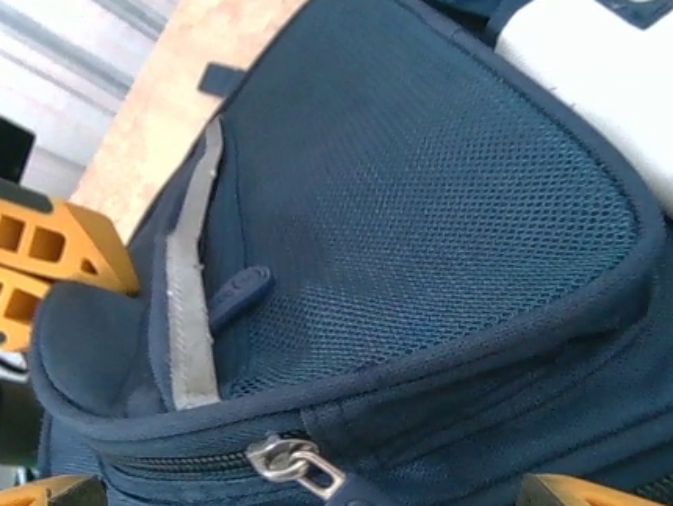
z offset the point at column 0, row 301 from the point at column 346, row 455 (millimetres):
47
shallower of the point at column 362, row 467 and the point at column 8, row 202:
point at column 362, row 467
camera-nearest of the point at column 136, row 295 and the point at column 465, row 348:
point at column 465, row 348
